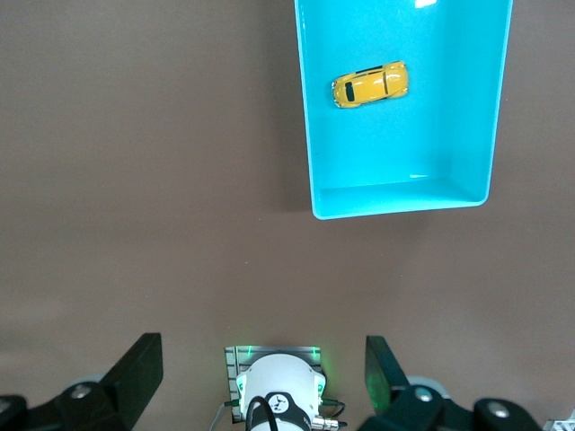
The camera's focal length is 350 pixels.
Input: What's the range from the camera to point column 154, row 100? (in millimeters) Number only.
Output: 528
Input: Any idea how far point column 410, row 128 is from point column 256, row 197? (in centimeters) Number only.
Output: 26.8
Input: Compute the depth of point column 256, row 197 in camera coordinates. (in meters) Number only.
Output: 0.587
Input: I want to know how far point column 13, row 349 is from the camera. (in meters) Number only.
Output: 0.728
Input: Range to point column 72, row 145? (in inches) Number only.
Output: 22.0
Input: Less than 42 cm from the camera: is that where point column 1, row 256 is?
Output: no
